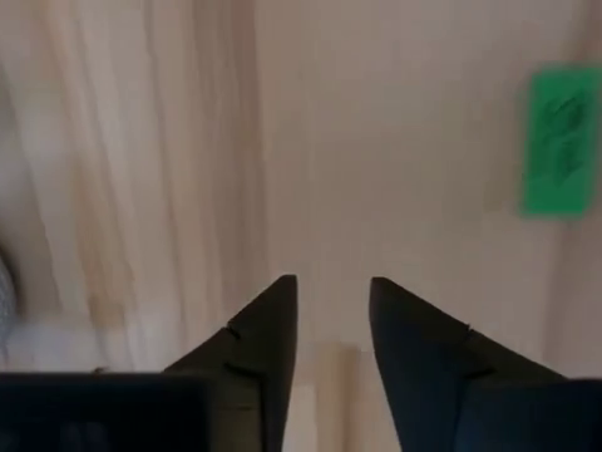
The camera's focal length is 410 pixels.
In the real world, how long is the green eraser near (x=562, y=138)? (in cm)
5.0 cm
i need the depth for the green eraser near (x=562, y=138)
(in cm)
13.5 cm
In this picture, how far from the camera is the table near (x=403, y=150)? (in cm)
15.5 cm
